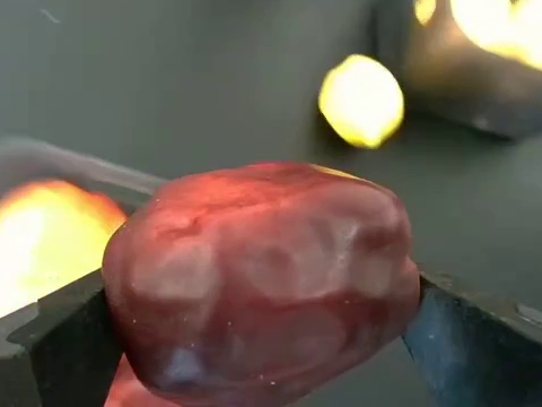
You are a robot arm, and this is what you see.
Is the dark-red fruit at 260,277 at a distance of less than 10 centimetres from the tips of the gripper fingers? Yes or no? yes
